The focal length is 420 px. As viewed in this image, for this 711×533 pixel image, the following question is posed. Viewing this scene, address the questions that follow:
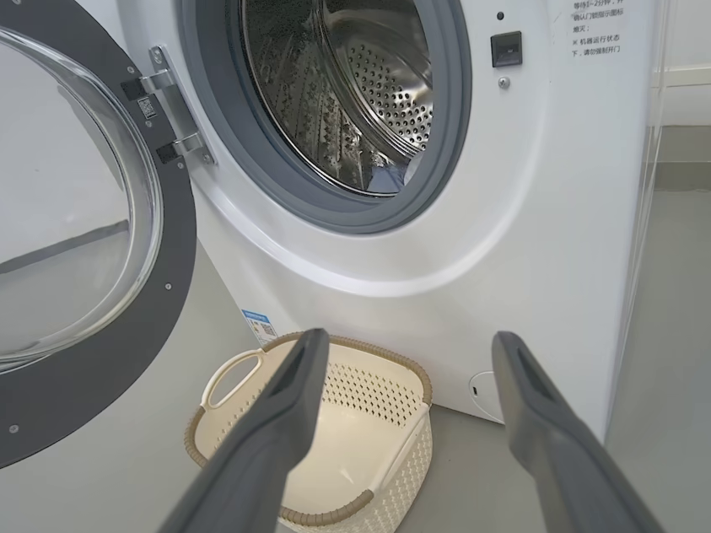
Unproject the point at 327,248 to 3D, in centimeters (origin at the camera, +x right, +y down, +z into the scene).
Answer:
(-3.3, -2.2, 51.7)

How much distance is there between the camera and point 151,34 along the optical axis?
1.520ft

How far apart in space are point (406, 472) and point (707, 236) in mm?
742

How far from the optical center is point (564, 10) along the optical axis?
232 mm

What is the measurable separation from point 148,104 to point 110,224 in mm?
138

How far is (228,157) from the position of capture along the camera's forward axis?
20.46 inches

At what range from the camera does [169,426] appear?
703 mm

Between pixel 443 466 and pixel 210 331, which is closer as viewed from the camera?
pixel 443 466

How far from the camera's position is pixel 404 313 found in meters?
0.477

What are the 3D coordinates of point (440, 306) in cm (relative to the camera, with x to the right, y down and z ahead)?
(9.2, 4.3, 43.7)

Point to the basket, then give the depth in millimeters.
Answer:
(363, 444), 563 millimeters

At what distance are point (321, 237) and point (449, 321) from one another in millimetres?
185

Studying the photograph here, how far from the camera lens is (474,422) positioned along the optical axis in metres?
0.531

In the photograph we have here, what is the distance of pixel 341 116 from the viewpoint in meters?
0.672

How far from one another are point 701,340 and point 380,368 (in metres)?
0.461

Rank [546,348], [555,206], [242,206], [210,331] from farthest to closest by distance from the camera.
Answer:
[210,331]
[242,206]
[546,348]
[555,206]

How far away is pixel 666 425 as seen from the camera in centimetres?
44.9

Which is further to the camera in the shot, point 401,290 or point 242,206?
point 242,206
